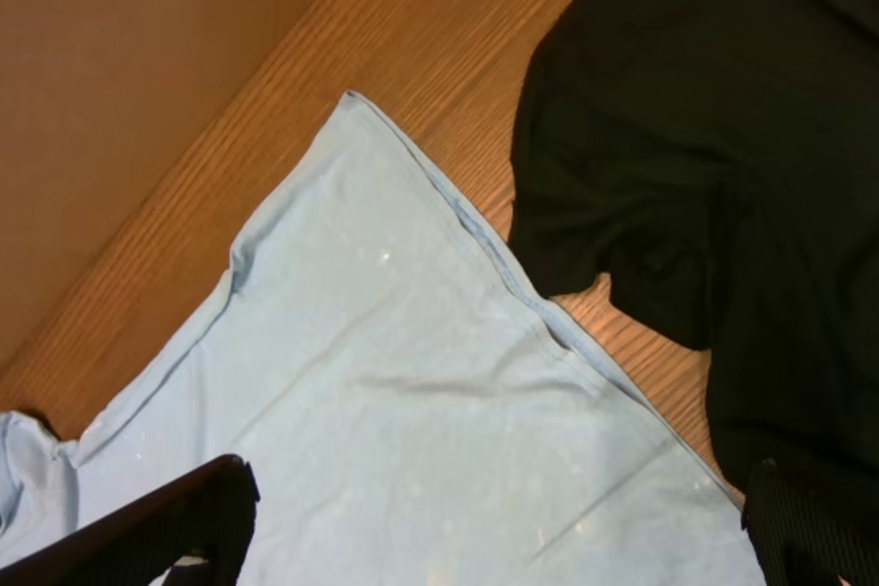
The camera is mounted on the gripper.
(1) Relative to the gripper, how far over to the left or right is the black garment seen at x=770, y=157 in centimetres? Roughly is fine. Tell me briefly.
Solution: Roughly 18 centimetres to the right.
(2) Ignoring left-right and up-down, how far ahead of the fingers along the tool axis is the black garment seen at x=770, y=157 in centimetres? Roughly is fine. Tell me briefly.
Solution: 29 centimetres in the pointing direction.
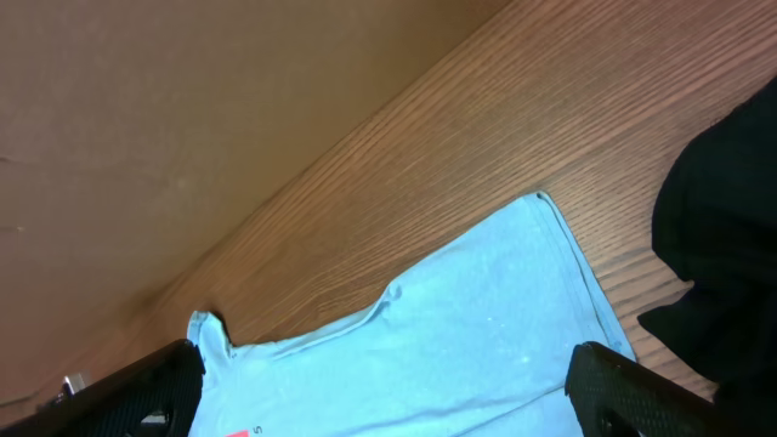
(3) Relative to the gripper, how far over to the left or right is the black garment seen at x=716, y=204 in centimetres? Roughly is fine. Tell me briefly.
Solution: Roughly 23 centimetres to the right.
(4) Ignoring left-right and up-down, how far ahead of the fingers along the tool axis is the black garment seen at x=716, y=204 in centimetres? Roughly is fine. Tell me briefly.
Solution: 18 centimetres in the pointing direction.
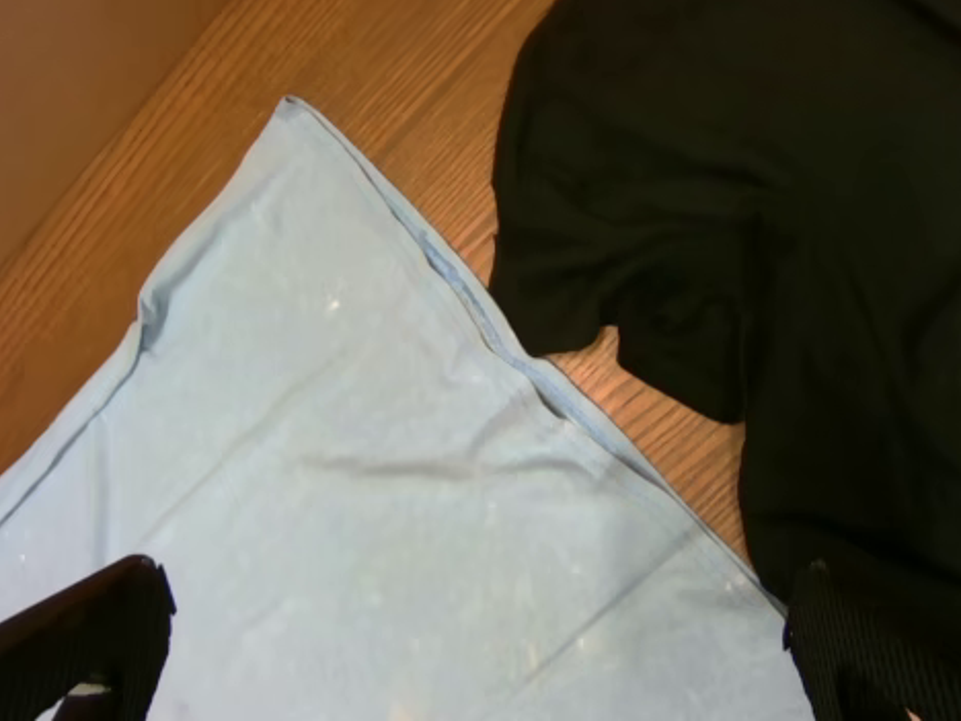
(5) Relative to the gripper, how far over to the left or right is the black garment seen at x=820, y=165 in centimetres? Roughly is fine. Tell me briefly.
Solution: Roughly 18 centimetres to the right.
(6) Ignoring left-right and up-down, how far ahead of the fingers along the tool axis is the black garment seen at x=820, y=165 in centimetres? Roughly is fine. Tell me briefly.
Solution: 29 centimetres in the pointing direction.
